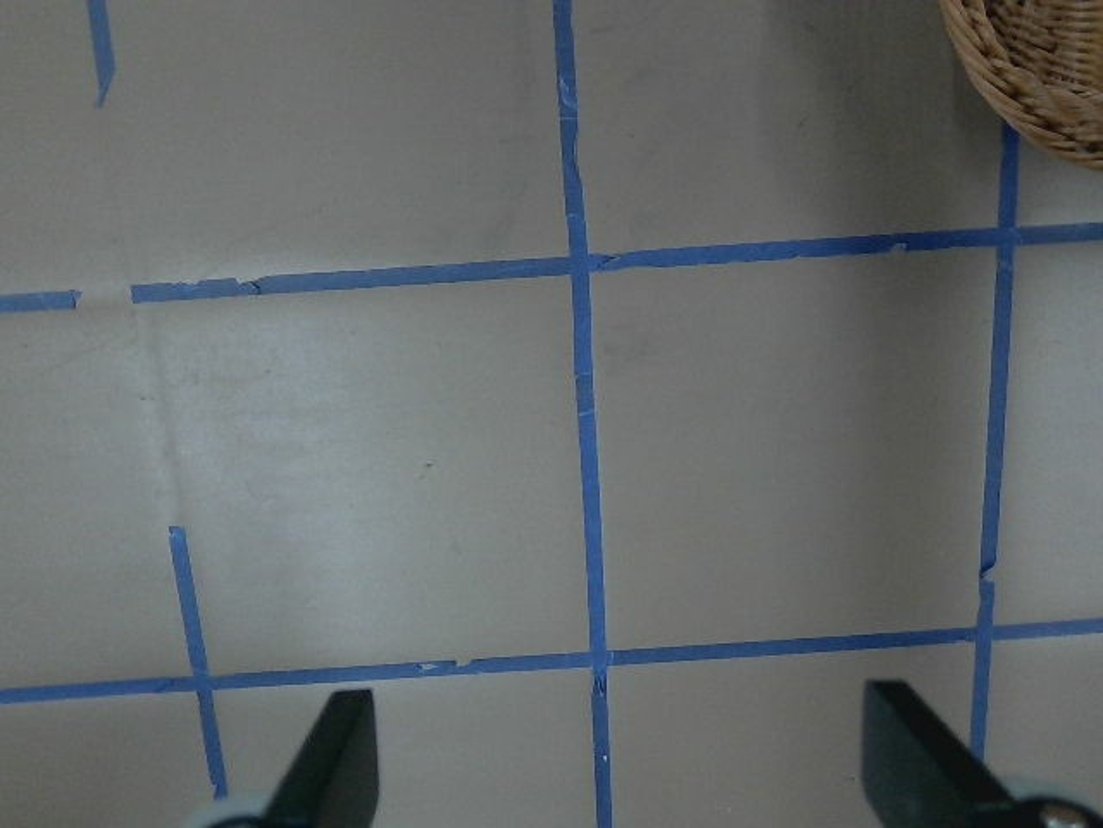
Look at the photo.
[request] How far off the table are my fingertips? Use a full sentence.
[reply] The fingertips are 30.3 centimeters off the table.
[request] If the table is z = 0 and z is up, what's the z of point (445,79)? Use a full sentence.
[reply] Measured up from the table, point (445,79) is at 0.0 centimeters.
